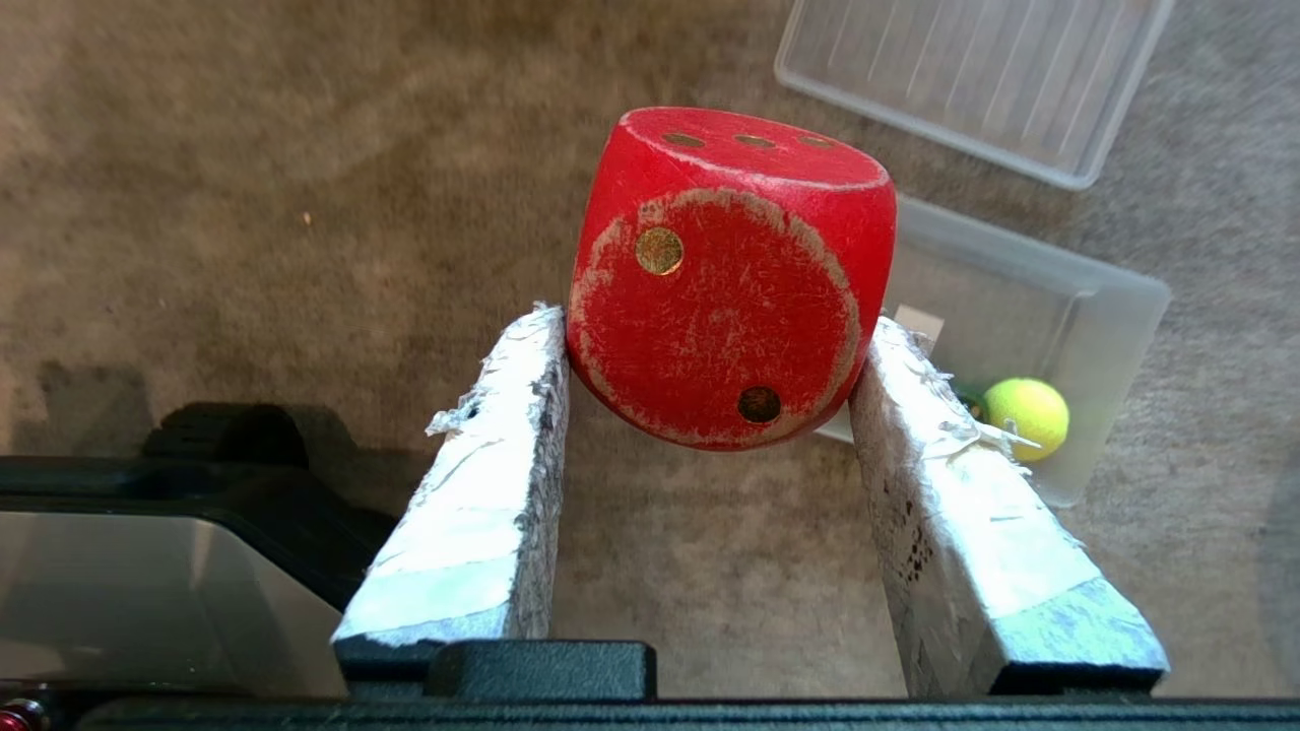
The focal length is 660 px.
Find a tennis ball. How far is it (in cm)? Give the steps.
Location: (1022, 399)
Edges: (1004, 381), (1056, 450)
Span in pixels = √((1056 - 1004)² + (450 - 381)²) = 86 px
Physical span ≈ 6.3 cm
Depth = focal length · physical span / span in pixels = 660 · 6.3 / 86 = 48.3 cm
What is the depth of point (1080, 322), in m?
0.530
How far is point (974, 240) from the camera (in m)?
0.525
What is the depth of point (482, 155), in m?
0.524
